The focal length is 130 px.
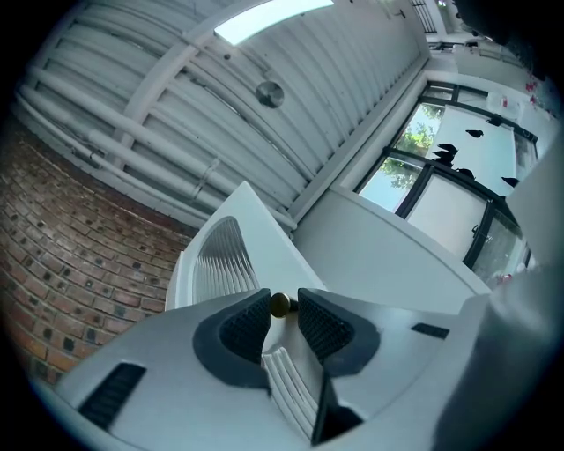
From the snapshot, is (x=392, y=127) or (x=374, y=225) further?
(x=392, y=127)

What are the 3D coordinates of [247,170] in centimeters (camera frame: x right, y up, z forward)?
(-37.0, 52.6, 124.1)

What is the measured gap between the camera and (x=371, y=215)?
3.583ft

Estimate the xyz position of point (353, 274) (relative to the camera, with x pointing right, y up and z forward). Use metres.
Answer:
(0.576, -0.426, 0.994)

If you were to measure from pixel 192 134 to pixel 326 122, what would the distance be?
1.396m

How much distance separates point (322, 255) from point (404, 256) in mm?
709

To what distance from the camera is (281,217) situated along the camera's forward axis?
1225 millimetres

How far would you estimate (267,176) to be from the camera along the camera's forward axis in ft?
4.526

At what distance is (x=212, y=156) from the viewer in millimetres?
1029

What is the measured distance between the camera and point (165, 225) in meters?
0.713

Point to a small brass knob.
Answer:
(280, 306)

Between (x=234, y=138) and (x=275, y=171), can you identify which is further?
(x=275, y=171)

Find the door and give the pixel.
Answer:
[221, 256]

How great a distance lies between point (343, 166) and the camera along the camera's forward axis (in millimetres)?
1474

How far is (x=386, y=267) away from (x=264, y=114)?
167.2 cm

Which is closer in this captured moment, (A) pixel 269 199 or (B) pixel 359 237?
(B) pixel 359 237

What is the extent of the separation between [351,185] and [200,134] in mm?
1722

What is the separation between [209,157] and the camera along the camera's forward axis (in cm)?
101.7

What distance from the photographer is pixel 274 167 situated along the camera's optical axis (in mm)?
1361
